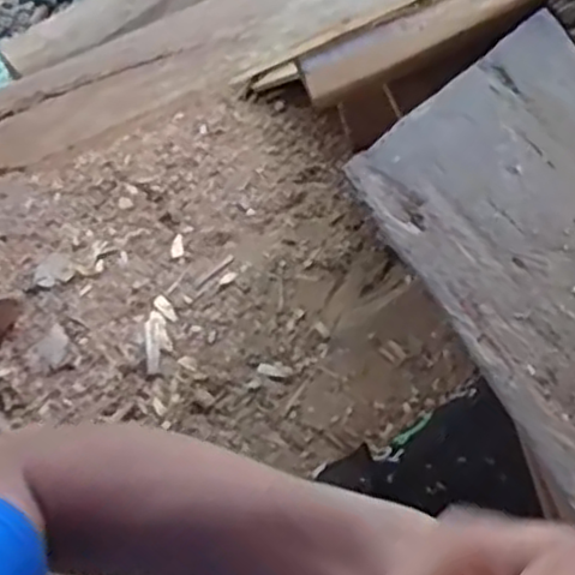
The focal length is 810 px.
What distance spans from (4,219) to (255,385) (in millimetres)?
620

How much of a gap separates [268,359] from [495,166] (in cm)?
86.6

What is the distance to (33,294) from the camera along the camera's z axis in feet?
4.73

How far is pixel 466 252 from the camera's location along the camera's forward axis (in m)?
0.43

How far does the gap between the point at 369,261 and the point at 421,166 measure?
0.87 m

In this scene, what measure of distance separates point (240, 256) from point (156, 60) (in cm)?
90.4

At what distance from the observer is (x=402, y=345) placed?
4.018 feet

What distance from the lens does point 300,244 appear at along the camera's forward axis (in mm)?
1363

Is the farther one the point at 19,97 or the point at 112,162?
the point at 112,162

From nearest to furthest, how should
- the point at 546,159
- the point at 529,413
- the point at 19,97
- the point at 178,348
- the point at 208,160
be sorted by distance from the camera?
the point at 529,413, the point at 546,159, the point at 19,97, the point at 178,348, the point at 208,160

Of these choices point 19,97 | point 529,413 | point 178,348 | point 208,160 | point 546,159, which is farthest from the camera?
point 208,160

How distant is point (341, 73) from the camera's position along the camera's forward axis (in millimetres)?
496

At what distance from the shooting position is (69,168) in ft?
5.41

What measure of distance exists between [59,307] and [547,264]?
3.656 feet

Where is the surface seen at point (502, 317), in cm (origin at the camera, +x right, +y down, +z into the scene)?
(11.2, 1.6, 41.6)

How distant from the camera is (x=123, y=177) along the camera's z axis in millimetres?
1603

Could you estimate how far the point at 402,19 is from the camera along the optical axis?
1.587 ft

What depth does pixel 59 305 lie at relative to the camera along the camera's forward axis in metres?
1.42

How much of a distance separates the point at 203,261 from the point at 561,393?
1.06 m

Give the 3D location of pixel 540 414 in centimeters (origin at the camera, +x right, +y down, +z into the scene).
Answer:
(12.4, 6.3, 39.3)

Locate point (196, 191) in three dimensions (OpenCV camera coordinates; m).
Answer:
(-0.159, -0.177, 1.512)

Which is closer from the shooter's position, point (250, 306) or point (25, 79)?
point (25, 79)
